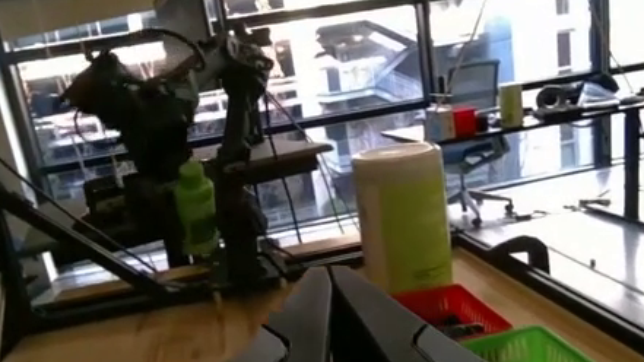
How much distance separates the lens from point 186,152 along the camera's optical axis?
53.4cm

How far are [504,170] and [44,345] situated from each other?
11.921 feet

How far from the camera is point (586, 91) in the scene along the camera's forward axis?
9.763 ft

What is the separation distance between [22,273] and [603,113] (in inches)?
113.57

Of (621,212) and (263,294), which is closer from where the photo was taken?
(263,294)

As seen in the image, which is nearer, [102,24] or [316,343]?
[316,343]

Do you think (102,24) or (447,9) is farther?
(447,9)

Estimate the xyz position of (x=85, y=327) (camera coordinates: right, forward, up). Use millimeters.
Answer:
(-360, 684, -223)

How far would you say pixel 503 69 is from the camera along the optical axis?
3.735m

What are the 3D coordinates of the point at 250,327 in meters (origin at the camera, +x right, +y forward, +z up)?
(-0.098, 0.628, -0.199)

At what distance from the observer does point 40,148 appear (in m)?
3.118

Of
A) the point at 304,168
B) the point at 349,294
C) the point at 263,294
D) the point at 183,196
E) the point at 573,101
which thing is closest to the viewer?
the point at 349,294

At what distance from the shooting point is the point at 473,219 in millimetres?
3409

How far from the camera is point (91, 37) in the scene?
9.991 feet

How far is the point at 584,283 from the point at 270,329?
265.1 cm

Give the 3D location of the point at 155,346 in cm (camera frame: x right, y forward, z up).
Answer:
(-22.1, 60.4, -22.0)

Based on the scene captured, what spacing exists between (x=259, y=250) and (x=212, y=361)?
24.0cm

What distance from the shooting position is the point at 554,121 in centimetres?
263.2

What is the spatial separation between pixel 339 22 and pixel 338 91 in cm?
49.0

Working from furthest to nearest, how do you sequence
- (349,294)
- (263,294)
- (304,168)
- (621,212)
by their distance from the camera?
(621,212) > (304,168) > (263,294) > (349,294)

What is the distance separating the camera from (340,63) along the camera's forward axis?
3.534m

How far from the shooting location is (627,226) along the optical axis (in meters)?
3.043

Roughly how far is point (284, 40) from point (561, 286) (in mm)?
3136
